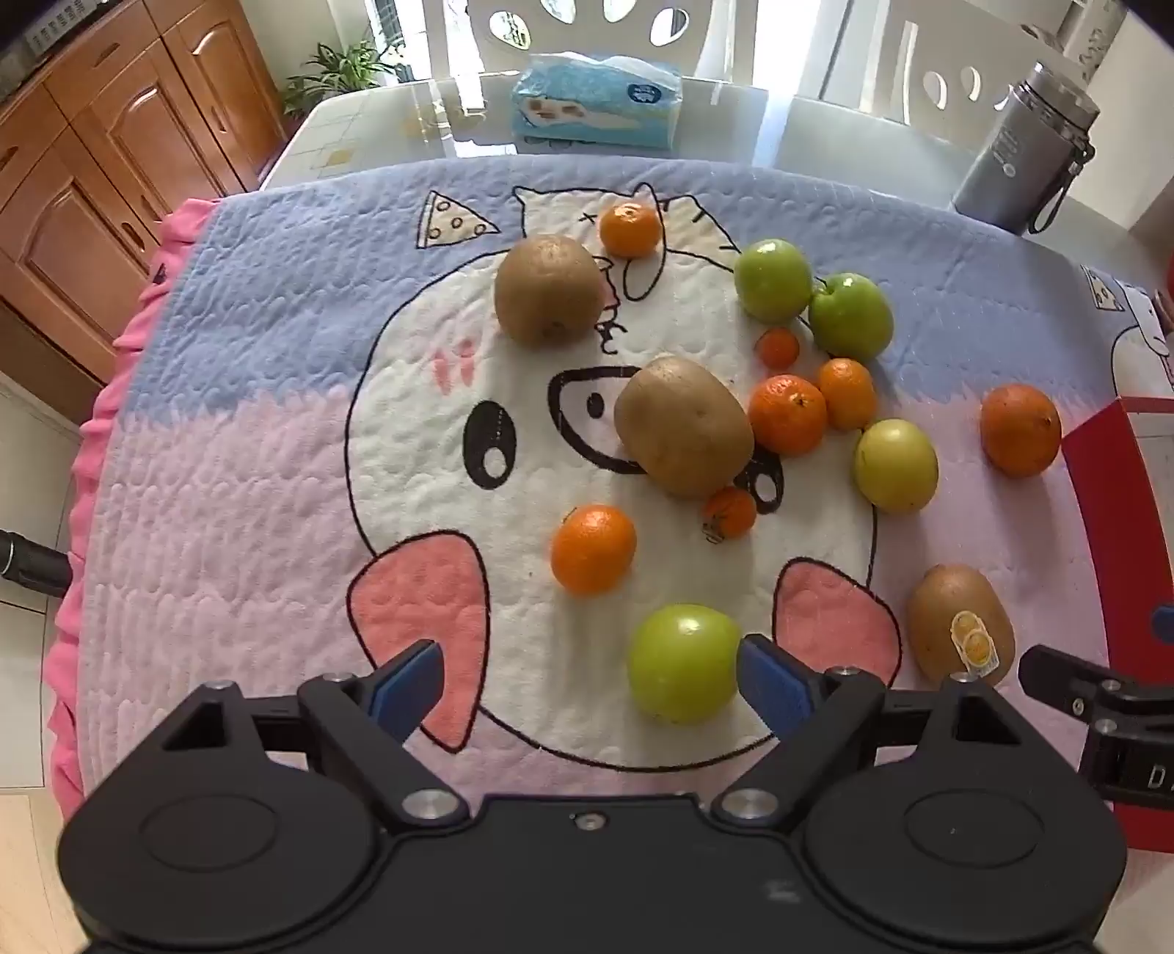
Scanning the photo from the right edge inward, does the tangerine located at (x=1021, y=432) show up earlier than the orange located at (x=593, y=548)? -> Yes.
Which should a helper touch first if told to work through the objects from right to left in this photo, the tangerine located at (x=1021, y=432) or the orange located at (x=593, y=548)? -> The tangerine.
